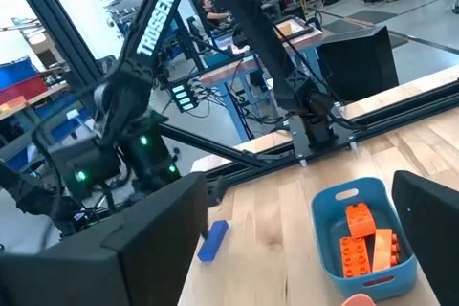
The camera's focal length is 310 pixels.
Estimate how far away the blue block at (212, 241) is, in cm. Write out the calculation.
True span ~ 7.4 cm
Endpoints: (203, 261), (223, 220)
Span in pixels = sqrt((223 - 203)**2 + (261 - 220)**2) = 46 px
Distance = focal length * true span / span in pixels = 310 * 7.4 / 46 = 49.9 cm
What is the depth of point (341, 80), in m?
2.564
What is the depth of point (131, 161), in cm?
42.5
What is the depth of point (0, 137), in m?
2.951
